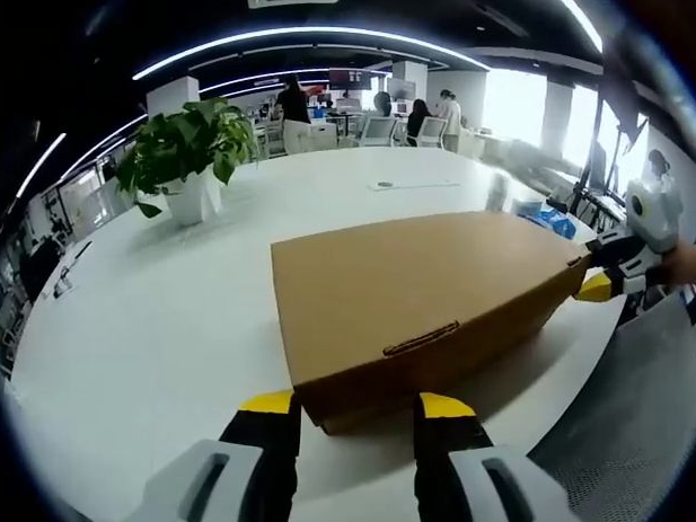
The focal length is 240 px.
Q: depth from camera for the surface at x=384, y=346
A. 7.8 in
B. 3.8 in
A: B
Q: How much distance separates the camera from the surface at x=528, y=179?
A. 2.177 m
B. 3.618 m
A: A
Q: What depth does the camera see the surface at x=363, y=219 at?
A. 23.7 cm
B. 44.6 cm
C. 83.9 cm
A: B
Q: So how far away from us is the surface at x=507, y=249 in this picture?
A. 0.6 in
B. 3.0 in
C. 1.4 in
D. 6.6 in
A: D
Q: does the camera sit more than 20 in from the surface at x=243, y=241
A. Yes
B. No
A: B
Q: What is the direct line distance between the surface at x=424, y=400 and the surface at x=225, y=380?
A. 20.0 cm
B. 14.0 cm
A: A
